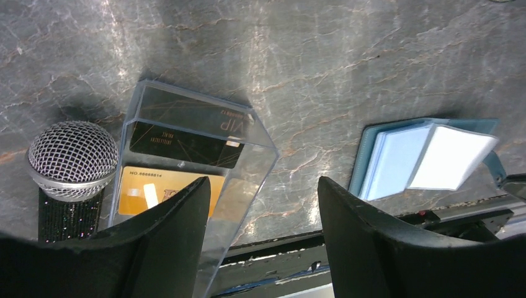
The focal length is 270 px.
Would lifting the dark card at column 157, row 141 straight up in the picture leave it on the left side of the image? yes
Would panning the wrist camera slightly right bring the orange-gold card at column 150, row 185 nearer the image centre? no
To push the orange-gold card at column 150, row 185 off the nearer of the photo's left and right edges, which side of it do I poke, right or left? right
